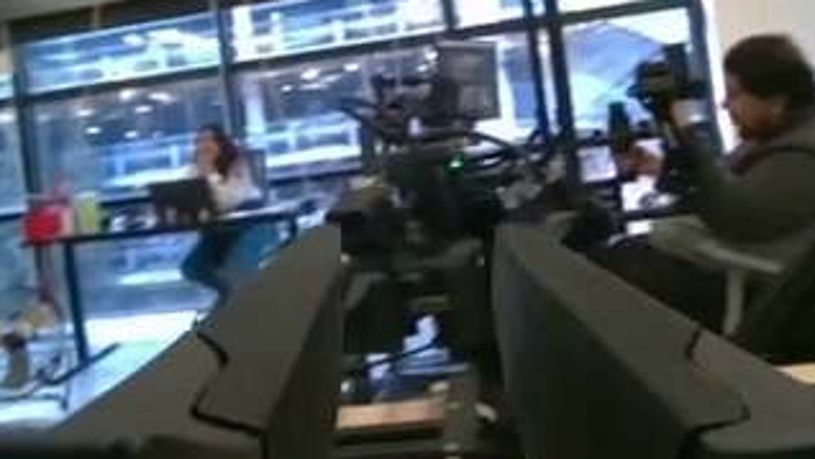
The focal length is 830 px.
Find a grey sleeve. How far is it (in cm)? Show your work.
Location: (765, 203)
Edges: (759, 240), (764, 158)
Size in pixels = sqrt((764 - 759)^2 + (240 - 158)^2) = 82 px
Real size ≈ 18.6 cm
Distance = focal length * real size / size in pixels = 830 * 18.6 / 82 = 188.3 cm
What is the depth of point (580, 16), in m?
4.19
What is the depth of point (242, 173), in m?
4.33
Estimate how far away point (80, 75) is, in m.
4.51
